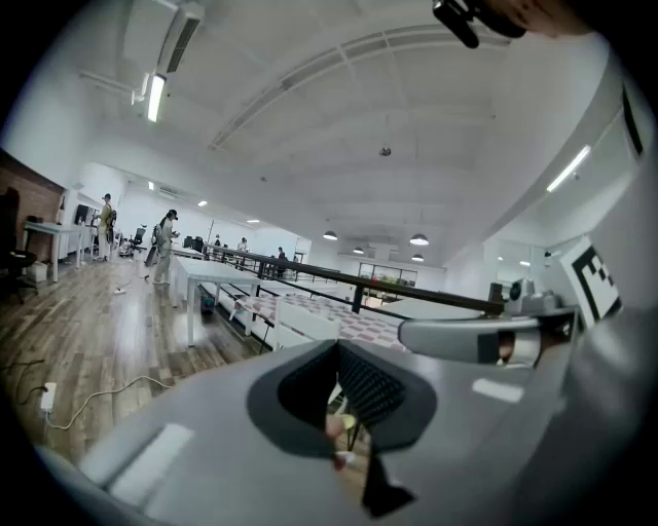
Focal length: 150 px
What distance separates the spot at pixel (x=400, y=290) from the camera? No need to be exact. 42 inches
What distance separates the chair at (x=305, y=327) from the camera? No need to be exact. 25 inches
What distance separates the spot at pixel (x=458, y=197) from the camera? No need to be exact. 127 inches
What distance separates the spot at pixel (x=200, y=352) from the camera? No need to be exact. 42 inches
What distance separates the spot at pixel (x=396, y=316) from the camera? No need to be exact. 43 inches
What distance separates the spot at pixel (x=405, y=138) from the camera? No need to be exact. 86 inches
